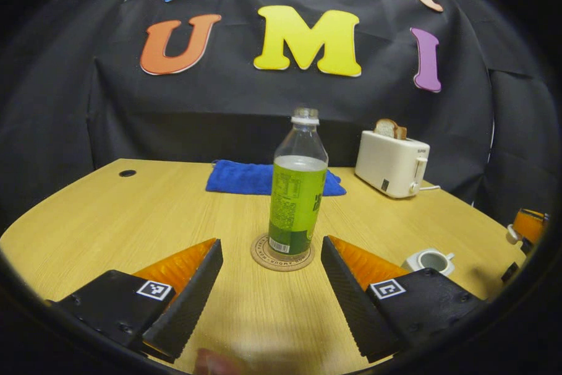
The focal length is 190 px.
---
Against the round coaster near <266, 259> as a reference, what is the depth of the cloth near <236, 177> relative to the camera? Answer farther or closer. farther
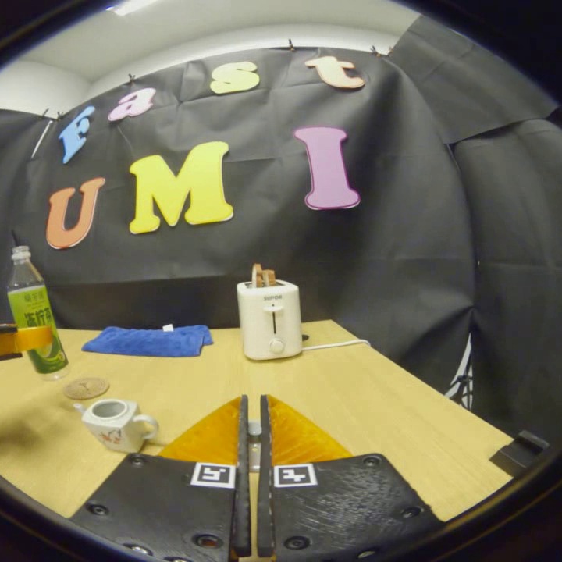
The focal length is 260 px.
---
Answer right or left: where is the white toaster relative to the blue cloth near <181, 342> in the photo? right
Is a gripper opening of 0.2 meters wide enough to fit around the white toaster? yes
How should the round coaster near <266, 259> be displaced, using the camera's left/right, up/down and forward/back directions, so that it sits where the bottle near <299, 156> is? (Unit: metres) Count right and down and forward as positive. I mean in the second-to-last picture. [+0.033, -0.147, -0.033]
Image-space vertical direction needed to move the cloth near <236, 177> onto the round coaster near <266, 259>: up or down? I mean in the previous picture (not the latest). down
